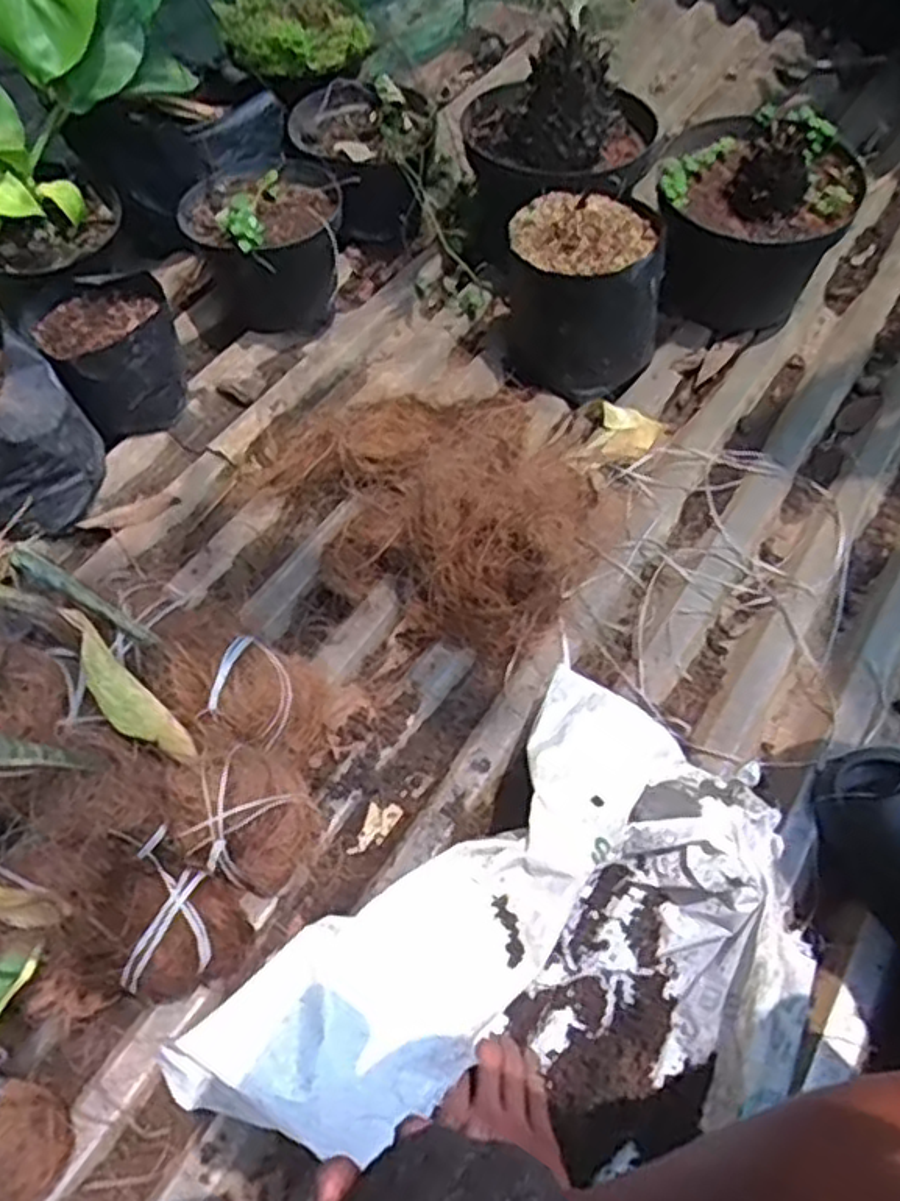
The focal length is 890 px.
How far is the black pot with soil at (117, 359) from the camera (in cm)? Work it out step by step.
Edge pixels: (75, 280), (176, 420)
True size ~ 17.7 cm
Size in the image = sqrt((176 - 75)**2 + (420 - 280)**2) = 173 px
Distance from the camera = focal length * true size / size in the image = 890 * 17.7 / 173 = 91.1 cm
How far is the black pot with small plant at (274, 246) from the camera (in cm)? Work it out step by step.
Edge pixels: (259, 166), (259, 333)
True size ~ 18.7 cm
Size in the image = 333 - 166 = 167 px
Distance from the camera = focal length * true size / size in the image = 890 * 18.7 / 167 = 99.7 cm
